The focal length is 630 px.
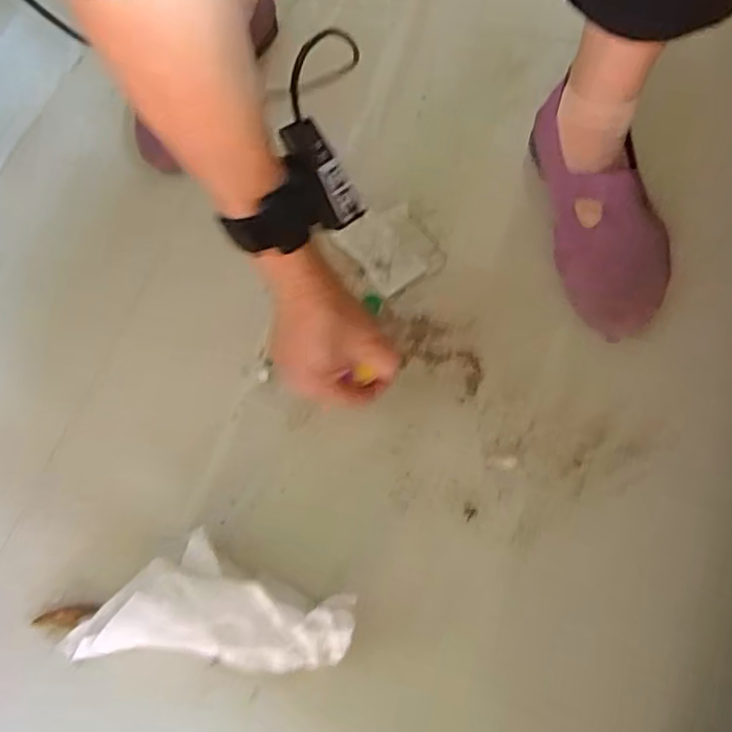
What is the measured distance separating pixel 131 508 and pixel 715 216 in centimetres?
54.1

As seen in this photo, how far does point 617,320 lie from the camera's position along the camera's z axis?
1.608ft

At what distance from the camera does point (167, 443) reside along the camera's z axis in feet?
1.617

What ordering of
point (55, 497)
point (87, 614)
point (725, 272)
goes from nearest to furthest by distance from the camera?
point (87, 614) < point (55, 497) < point (725, 272)

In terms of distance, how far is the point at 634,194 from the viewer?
500 millimetres

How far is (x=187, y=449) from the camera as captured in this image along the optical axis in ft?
1.608

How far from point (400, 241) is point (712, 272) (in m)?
0.263

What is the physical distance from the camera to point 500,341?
51.6 cm

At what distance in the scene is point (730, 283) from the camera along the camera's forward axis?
52.1cm

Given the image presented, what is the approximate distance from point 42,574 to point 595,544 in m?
0.421

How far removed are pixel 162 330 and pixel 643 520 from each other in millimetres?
422

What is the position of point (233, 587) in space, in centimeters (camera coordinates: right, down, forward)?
(-8.6, 14.3, 40.9)

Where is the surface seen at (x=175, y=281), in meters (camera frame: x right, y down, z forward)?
(-0.165, -0.073, 0.548)

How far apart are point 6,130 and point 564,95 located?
510mm

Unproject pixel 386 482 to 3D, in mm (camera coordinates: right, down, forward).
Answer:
(15, 87, 470)

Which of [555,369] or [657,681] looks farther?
[555,369]

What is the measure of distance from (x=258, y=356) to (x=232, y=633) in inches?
8.33

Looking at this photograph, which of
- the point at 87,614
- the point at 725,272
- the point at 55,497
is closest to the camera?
the point at 87,614

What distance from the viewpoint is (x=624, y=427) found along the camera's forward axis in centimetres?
47.8

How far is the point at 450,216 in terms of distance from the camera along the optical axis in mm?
566

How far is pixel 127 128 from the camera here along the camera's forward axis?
61.6cm

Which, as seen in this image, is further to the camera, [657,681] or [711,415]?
[711,415]
